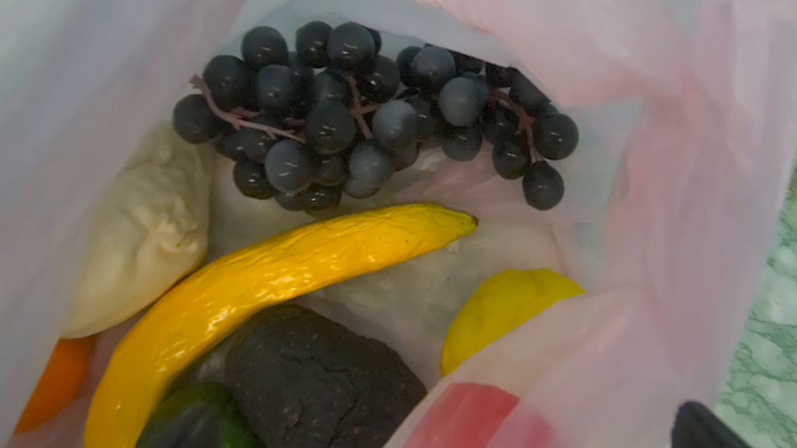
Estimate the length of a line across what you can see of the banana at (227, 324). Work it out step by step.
Physical size ≈ 15.1 cm
Edges: (88, 420), (403, 205)
Size in pixels = √((403 − 88)² + (420 − 205)²) = 381 px
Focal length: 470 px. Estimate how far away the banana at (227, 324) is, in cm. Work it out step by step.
Distance = focal length × physical size / size in pixels = 470 × 15.1 / 381 = 18.6 cm
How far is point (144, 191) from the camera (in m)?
0.188
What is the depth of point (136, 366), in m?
0.192
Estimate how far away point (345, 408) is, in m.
0.172
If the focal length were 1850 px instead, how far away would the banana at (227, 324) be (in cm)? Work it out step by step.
Distance = focal length × physical size / size in pixels = 1850 × 15.1 / 381 = 73.3 cm
